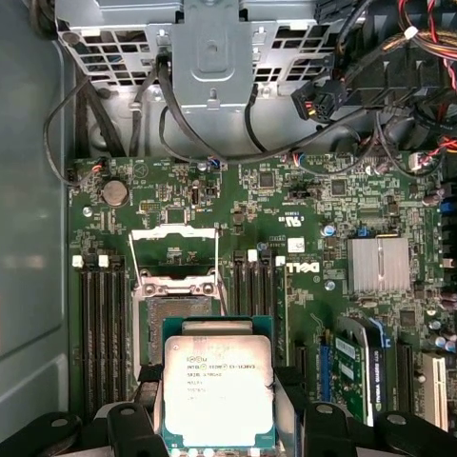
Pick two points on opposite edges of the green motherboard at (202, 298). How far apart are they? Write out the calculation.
True size ~ 29.8 cm
Edges: (69, 298), (439, 298)
Size in pixels = 439 - 69 = 370 px
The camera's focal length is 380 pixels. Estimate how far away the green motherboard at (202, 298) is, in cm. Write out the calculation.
Depth = focal length * true size / size in pixels = 380 * 29.8 / 370 = 30.6 cm
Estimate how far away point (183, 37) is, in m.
0.228
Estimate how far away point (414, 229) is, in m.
0.301
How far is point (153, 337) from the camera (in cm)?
30.0
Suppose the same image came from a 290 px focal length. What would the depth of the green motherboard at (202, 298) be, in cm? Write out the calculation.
Depth = focal length * true size / size in pixels = 290 * 29.8 / 370 = 23.4 cm
